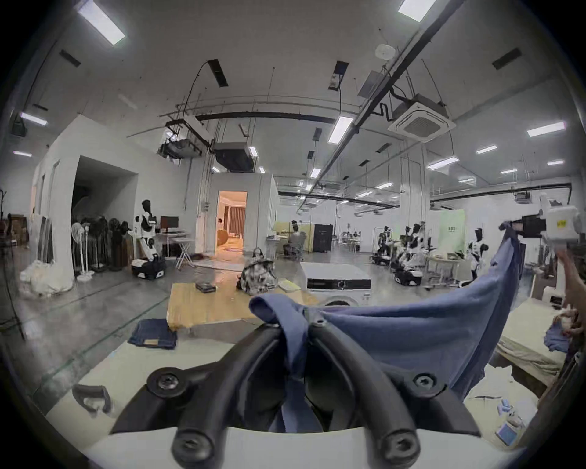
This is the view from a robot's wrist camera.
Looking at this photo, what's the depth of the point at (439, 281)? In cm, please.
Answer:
366.8 centimeters
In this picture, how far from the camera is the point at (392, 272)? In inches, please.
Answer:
194.4 inches
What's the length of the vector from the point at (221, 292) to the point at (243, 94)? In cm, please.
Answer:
569.5 centimeters
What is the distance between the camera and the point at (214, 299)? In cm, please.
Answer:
104.1 centimeters
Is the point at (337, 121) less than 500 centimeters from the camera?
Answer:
yes
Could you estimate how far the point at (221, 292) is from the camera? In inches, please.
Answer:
45.8 inches
